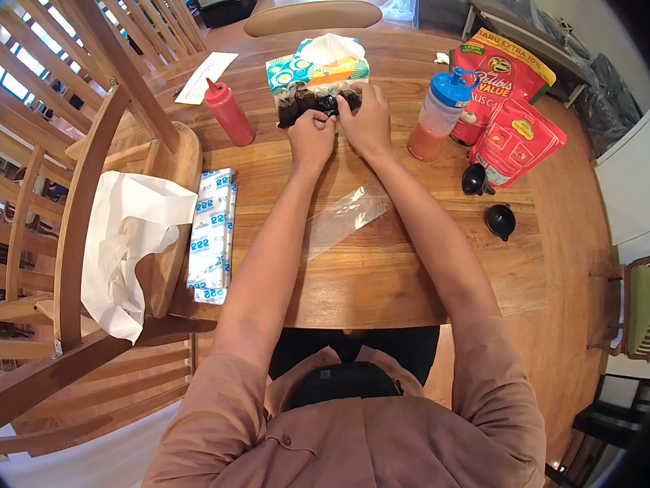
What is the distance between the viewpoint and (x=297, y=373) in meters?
0.500

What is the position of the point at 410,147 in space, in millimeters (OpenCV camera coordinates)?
(159, -175, 415)

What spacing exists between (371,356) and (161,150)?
0.588m

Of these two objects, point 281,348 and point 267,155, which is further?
point 281,348

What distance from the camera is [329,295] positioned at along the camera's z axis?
386 mm

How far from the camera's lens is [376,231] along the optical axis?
40.4cm

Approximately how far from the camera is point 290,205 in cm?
33.6

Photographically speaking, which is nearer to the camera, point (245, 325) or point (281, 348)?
point (245, 325)

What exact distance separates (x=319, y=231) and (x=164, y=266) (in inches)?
10.75

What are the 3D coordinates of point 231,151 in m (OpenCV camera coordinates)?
(-0.187, -0.188, 0.456)

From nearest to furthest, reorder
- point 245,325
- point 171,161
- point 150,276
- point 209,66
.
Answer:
point 245,325 < point 150,276 < point 171,161 < point 209,66

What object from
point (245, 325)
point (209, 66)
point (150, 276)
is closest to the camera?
point (245, 325)

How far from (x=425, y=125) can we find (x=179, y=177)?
17.09 inches

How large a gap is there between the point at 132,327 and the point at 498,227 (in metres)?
0.599

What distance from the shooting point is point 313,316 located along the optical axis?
37.9 centimetres

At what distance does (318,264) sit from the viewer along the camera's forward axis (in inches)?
15.64

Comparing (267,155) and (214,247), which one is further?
(267,155)

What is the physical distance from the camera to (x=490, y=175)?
372 millimetres

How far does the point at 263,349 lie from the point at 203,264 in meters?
0.190

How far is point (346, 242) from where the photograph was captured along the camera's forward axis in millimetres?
401

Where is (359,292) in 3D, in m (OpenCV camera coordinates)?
(0.055, 0.075, 0.383)

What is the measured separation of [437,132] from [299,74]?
10.52 inches

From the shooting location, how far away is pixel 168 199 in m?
0.288
